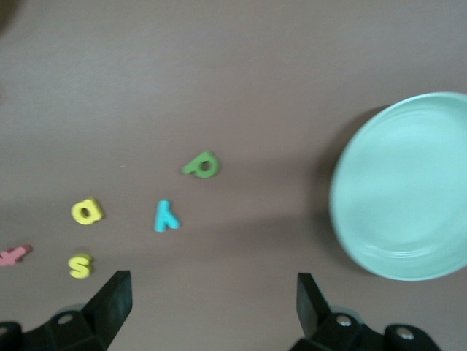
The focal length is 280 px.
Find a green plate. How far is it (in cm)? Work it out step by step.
Pixel: (405, 187)
Endpoints: (398, 102), (398, 279)
Size in the image = 279 − 102 = 177 px
Physical size ≈ 19.0 cm
Depth = focal length × physical size / size in the image = 280 × 19.0 / 177 = 30.1 cm
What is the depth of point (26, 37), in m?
0.262
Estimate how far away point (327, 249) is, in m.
0.322
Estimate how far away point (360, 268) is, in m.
0.329
